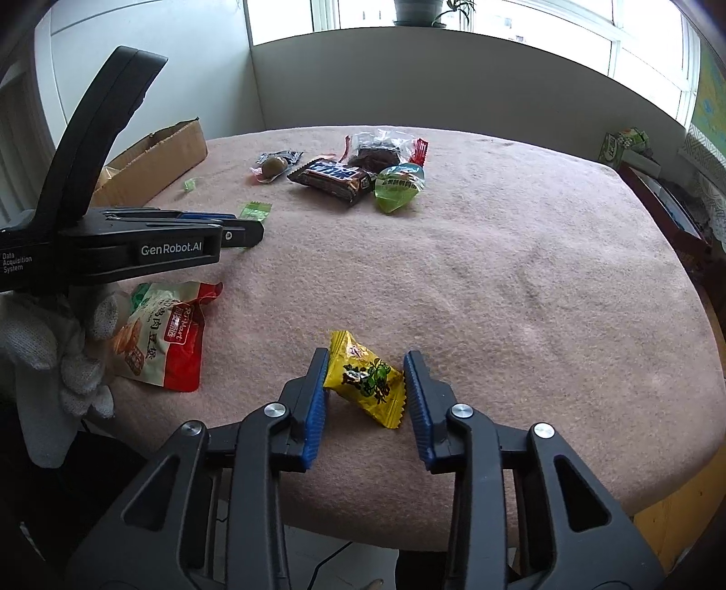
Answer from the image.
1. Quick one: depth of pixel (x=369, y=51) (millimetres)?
561
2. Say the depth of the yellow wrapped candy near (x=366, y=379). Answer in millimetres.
106
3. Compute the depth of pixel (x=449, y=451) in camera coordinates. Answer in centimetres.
6.4
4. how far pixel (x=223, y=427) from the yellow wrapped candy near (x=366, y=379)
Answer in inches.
2.2
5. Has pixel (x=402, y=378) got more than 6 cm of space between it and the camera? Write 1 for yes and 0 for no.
1
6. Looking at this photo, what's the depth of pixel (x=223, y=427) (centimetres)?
7.0
